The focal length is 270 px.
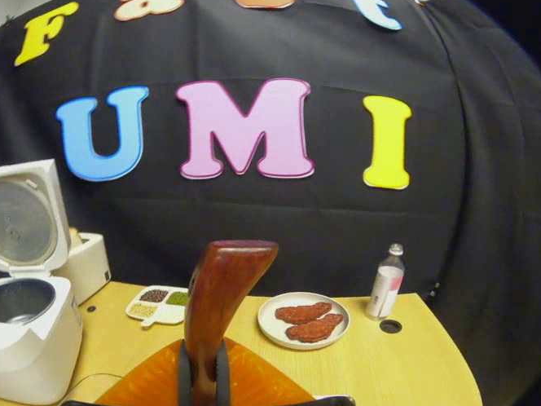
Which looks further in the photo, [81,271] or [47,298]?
[81,271]

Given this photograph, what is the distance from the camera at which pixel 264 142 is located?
0.69 metres

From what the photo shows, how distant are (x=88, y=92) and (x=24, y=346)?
808 mm

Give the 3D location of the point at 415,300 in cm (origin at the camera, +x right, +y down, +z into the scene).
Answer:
(41.0, 27.2, 58.1)

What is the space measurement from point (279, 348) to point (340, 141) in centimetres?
58.9

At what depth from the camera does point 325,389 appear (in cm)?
31.6

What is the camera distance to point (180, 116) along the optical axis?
0.66m

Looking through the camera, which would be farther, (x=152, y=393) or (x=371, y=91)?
(x=371, y=91)

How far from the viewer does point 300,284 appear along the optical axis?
75.4 centimetres

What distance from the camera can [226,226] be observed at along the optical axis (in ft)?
2.35

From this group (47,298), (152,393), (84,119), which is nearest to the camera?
(152,393)

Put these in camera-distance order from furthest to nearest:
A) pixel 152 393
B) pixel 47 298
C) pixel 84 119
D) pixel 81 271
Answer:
1. pixel 84 119
2. pixel 81 271
3. pixel 47 298
4. pixel 152 393

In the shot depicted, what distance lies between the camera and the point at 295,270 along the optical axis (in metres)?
0.75

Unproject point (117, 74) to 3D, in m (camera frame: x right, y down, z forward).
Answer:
(-0.427, -0.466, 0.610)

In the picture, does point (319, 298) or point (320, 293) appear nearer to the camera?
point (319, 298)

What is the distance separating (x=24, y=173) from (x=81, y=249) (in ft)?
1.02

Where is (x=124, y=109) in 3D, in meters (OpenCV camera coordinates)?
(-0.405, -0.325, 0.634)

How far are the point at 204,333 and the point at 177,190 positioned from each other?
0.65m

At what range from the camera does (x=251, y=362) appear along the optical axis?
0.10 metres

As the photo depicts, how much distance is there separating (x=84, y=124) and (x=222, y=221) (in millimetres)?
558

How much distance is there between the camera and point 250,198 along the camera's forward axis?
0.71 meters

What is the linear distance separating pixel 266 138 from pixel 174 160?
25.9 cm

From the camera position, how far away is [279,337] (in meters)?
0.46
